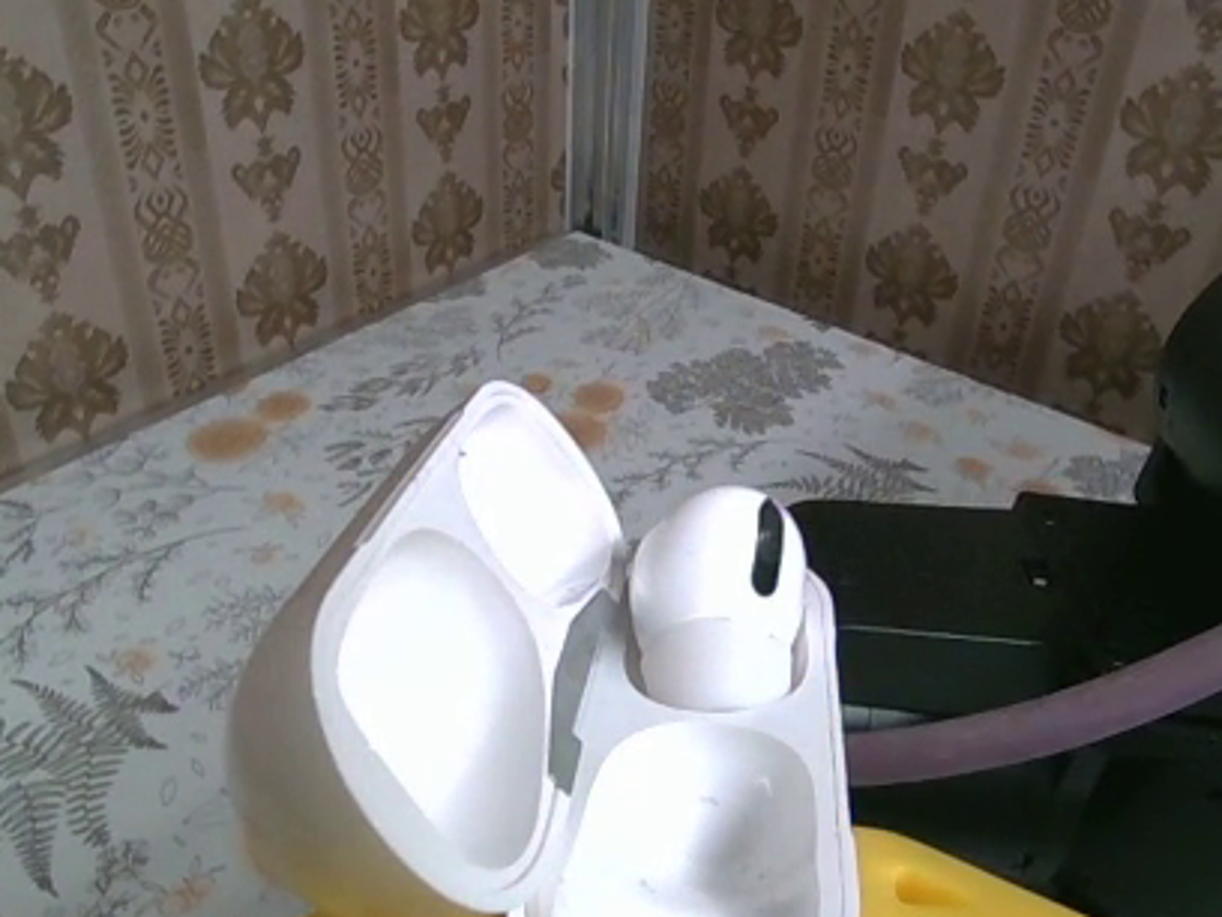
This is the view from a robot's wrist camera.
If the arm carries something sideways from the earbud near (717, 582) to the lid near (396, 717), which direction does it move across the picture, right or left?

left

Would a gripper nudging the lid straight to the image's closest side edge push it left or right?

left

